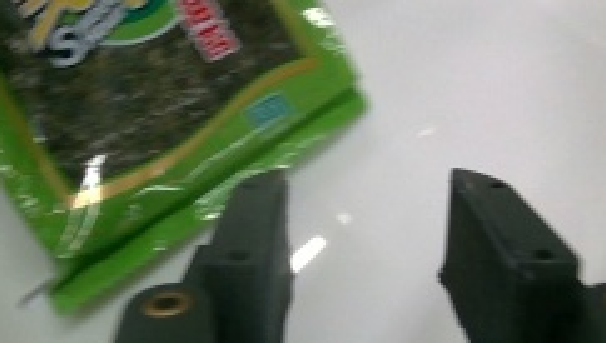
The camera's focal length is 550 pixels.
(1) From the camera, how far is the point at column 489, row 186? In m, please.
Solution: Estimated at 0.094 m.
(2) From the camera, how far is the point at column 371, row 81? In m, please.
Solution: Estimated at 0.202 m.
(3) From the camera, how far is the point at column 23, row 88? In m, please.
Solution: Estimated at 0.132 m.
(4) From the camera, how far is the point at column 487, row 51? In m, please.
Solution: Estimated at 0.222 m.
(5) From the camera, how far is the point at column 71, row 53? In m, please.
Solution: Estimated at 0.137 m.
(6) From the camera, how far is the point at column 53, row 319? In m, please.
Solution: Estimated at 0.139 m.
